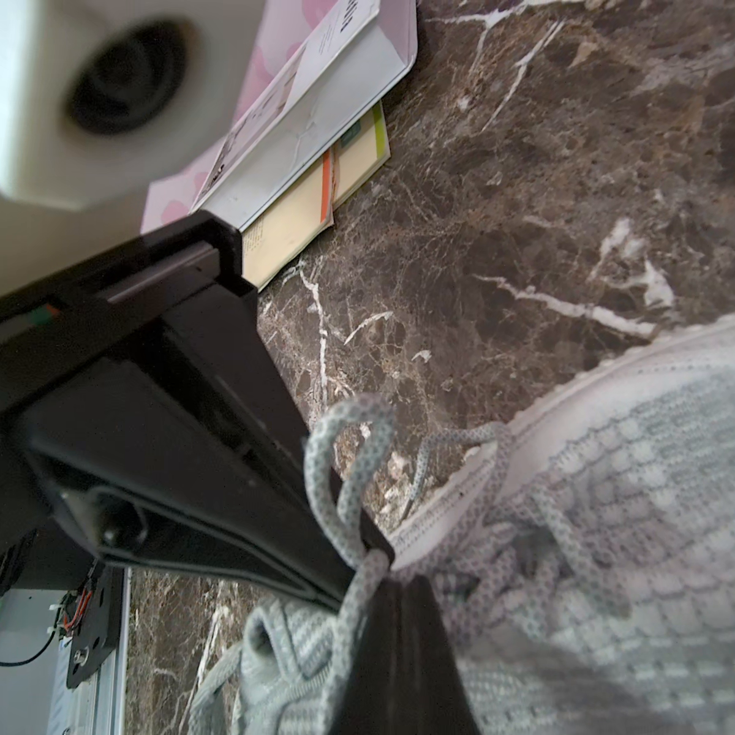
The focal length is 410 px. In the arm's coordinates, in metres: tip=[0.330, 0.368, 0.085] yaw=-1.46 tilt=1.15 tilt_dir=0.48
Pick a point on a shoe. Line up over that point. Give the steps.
Shoe: at (699, 552)
Where the gripper would land: (529, 618)
Offset right in the image ≈ 0.059 m
Offset up in the image ≈ 0.011 m
Image right, in the arm's axes = (cos(yaw), sin(yaw)) = (cos(-1.46), sin(-1.46)) = (0.111, -0.994)
Image up, in the arm's axes = (-sin(yaw), cos(yaw)) = (0.994, 0.111)
Move = offset right * image right + offset up * image up = 0.059 * (0.111, -0.994) + 0.011 * (0.994, 0.111) = (0.017, -0.057) m
New position = tip + move = (0.330, 0.368) + (0.017, -0.057) = (0.347, 0.311) m
Distance to move = sqrt(0.017^2 + (-0.057)^2) = 0.059 m
Lined up before moving (within 0.02 m)? 0.059 >= 0.02, so no
